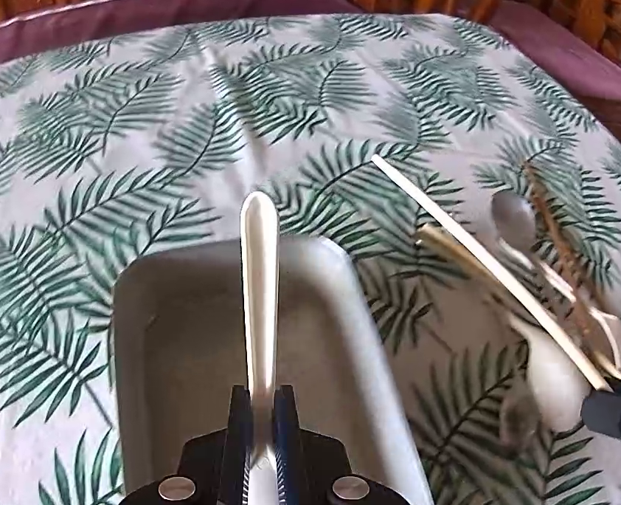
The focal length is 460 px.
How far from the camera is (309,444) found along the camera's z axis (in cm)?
9.4

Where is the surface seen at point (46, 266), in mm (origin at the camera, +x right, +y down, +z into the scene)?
(-181, 7, 275)

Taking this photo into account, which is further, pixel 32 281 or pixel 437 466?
pixel 32 281

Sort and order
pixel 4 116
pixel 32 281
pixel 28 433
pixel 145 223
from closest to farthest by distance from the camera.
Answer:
pixel 28 433 < pixel 32 281 < pixel 145 223 < pixel 4 116

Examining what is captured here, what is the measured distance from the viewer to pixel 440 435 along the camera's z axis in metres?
0.24

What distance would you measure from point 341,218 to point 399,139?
0.13 meters

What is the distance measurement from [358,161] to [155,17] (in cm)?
71.5

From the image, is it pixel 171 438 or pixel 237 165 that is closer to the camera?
pixel 171 438

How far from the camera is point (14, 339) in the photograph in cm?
23.8

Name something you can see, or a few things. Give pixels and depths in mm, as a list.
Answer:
- grey rectangular tray (359, 317): 226 mm
- white spoon (259, 294): 120 mm

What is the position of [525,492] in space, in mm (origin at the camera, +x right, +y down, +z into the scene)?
(130, 135, 217)

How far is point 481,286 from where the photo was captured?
1.017 feet

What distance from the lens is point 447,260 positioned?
0.32 meters

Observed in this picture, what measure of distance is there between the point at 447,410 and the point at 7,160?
0.41 m

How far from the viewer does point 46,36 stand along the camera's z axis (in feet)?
2.53

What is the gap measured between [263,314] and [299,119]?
32.6cm

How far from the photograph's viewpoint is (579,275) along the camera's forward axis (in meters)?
0.33

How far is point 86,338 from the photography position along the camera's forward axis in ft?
0.81
